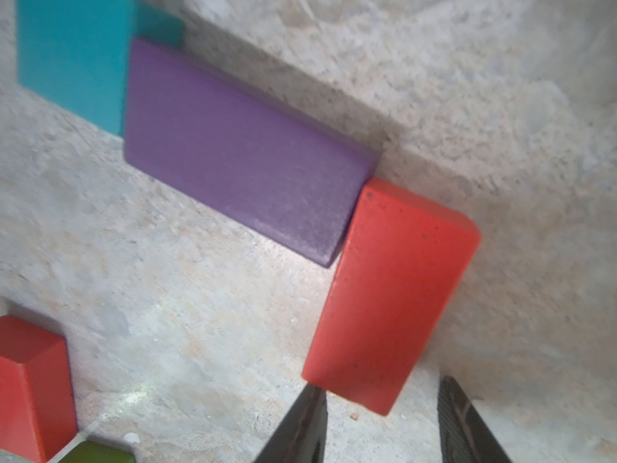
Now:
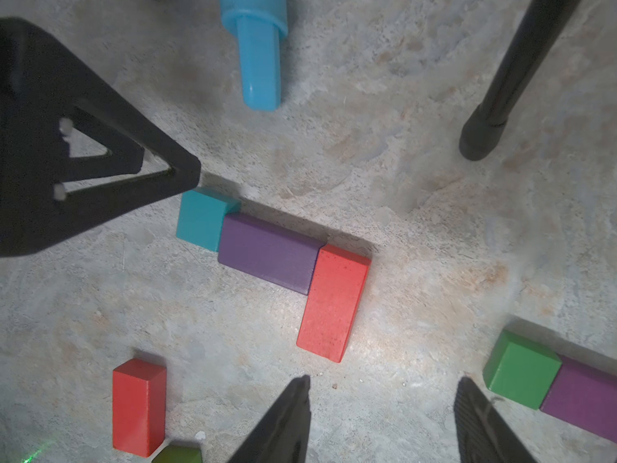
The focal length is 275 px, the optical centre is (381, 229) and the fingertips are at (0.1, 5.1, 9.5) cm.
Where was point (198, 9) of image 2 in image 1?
out of view
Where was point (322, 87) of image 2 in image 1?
out of view
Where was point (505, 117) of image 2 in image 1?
out of view
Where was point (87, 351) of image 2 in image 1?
out of view
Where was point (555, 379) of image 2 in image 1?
out of view
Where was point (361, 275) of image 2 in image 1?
[457, 258]
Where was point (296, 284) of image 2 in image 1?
[306, 241]
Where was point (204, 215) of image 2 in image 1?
[84, 32]
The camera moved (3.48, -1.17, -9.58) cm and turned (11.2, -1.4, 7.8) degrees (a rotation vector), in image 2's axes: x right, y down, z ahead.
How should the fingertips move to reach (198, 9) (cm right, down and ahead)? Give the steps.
Same point in image 1: out of view, so can't triangulate
Depth by eye ≈ 16.4 cm
Right of the camera ≈ -10.9 cm
Down from the camera ≈ -12.3 cm
From the fingertips = (right, down, depth) - fingertips = (-10.9, -12.3, 16.4) - (0.1, 5.1, 9.5) = (-11.0, -17.4, 6.9) cm
Between the fingers? no
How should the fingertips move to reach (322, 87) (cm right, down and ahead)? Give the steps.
Same point in image 1: out of view, so can't triangulate
Depth by eye ≈ 16.2 cm
Right of the camera ≈ -3.5 cm
Down from the camera ≈ -7.8 cm
From the fingertips = (right, down, depth) - fingertips = (-3.5, -7.8, 16.2) - (0.1, 5.1, 9.5) = (-3.6, -12.9, 6.7) cm
Between the fingers? no
